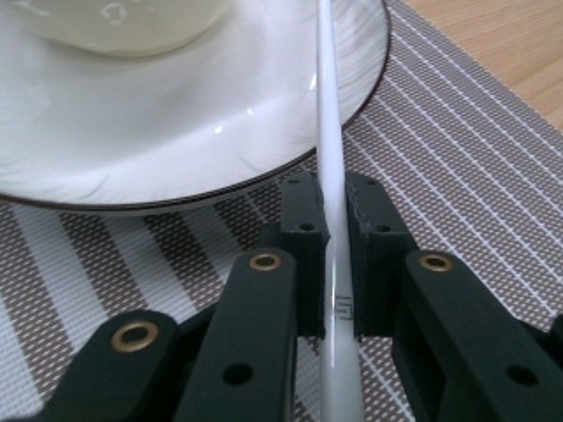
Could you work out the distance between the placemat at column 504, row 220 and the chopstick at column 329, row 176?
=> 0.082 m
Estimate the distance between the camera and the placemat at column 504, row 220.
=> 0.141 m
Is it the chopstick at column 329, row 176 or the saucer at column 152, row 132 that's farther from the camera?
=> The saucer
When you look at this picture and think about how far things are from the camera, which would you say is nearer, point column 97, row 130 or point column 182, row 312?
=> Point column 182, row 312
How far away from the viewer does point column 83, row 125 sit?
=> 0.141 m
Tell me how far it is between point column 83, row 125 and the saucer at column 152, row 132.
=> 0.024 m
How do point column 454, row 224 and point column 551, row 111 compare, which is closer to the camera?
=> Point column 454, row 224
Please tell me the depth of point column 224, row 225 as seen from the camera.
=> 0.133 m
